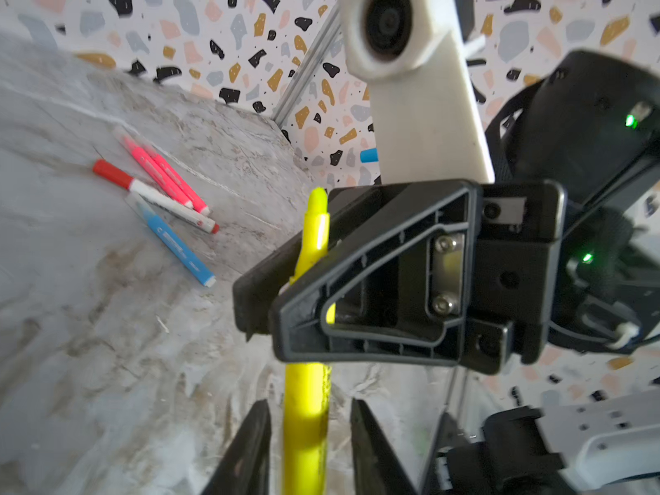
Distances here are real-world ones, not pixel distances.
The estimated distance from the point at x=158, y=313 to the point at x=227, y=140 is 37.1 centimeters.
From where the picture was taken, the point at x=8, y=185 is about 23.4 centimeters away.
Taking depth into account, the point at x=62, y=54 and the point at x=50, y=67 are 5.7 centimeters apart.
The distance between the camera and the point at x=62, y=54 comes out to 38.0 centimeters.
